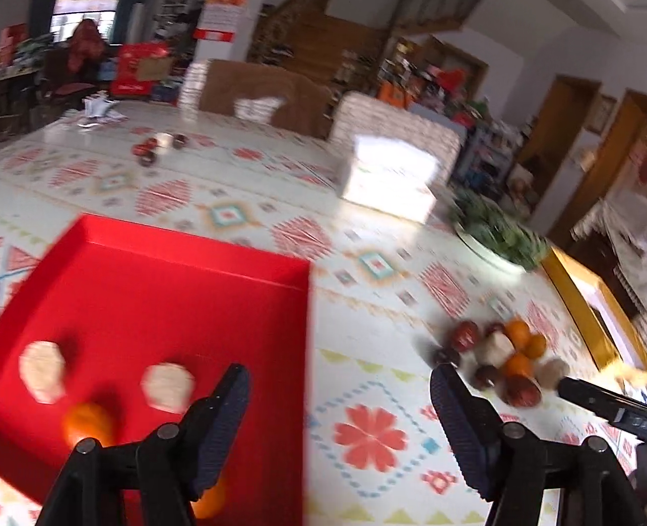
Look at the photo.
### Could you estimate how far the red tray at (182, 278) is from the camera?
0.254 metres

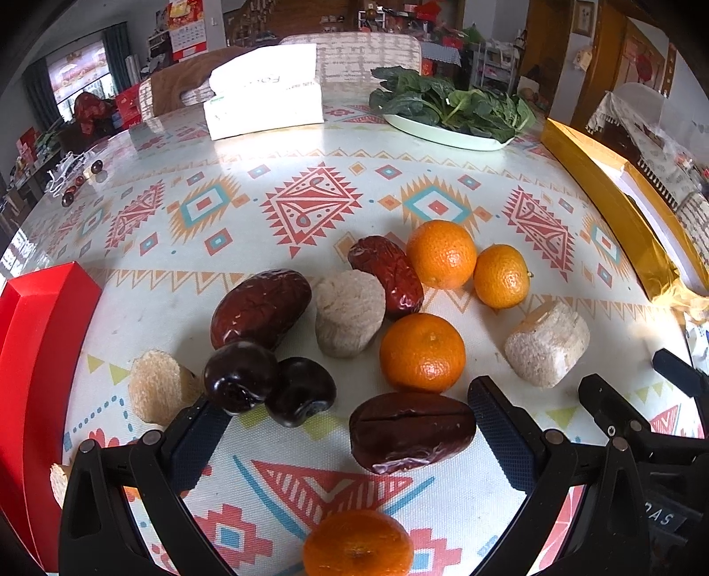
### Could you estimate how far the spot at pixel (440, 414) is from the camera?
0.084 metres

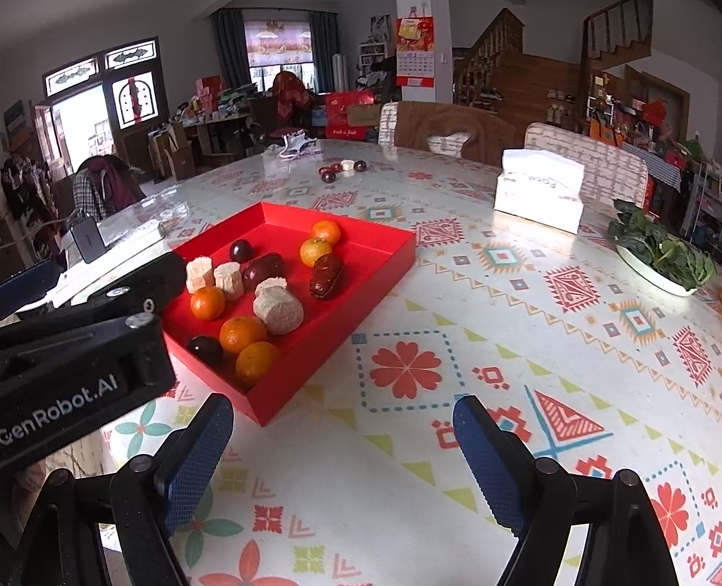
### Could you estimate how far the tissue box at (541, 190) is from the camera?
0.410 metres

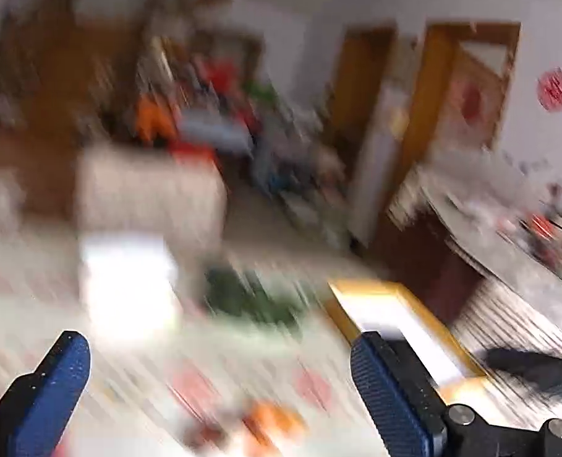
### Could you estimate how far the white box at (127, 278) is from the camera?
0.552 metres

